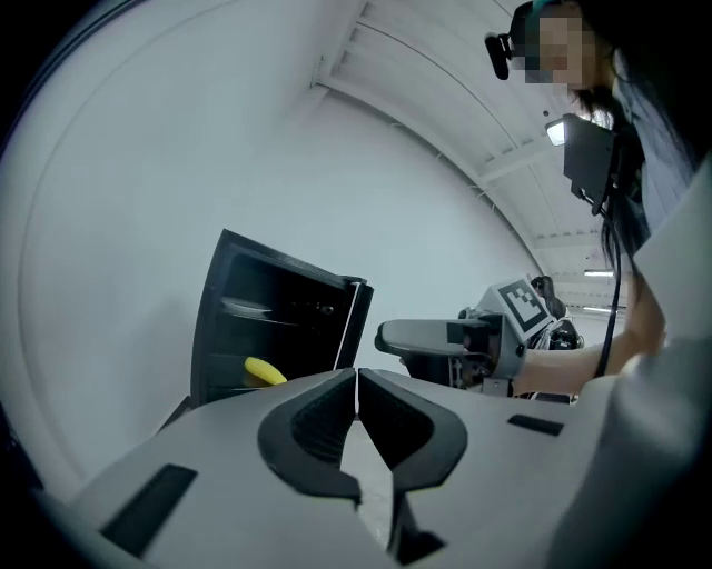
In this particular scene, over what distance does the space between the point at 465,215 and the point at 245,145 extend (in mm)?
2108

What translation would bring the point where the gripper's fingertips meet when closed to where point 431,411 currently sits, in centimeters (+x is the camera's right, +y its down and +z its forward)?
(2.1, -0.4, -5.7)

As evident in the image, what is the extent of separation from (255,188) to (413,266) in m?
1.301

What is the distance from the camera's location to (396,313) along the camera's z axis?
1311 mm

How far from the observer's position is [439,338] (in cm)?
14.5

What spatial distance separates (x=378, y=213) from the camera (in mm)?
1232

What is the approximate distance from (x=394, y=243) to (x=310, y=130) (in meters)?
1.133

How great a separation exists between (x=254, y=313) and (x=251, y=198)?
0.861 metres

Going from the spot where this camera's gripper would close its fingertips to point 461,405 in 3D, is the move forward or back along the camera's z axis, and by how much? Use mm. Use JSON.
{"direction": "back", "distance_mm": 56}

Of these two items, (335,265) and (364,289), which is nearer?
(364,289)

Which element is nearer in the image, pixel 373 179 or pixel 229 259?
pixel 229 259

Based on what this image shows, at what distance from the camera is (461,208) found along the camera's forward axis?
1589 millimetres

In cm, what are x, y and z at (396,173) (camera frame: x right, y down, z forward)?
(35.1, -96.7, 128.9)

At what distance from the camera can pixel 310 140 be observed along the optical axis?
1021 millimetres

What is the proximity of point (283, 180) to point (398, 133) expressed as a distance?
1.257 meters

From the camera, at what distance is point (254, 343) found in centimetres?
58.6

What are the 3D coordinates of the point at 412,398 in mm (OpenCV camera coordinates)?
(25, 51, 65)

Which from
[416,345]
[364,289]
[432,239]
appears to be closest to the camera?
[416,345]

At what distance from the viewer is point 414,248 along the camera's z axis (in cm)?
135.3

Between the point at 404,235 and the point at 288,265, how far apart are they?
3.795 feet

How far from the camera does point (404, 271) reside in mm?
1322

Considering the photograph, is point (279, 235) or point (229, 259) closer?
point (229, 259)

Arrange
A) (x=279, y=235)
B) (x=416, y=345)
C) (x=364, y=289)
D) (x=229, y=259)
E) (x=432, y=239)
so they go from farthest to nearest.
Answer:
1. (x=432, y=239)
2. (x=279, y=235)
3. (x=364, y=289)
4. (x=229, y=259)
5. (x=416, y=345)

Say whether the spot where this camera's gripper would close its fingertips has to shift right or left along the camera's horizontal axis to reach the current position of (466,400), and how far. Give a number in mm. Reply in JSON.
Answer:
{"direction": "right", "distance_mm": 39}

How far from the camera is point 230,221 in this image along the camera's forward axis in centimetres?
86.4

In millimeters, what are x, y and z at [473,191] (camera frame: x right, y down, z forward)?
(1458, -1160, 1688)

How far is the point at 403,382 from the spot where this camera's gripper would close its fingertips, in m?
0.033
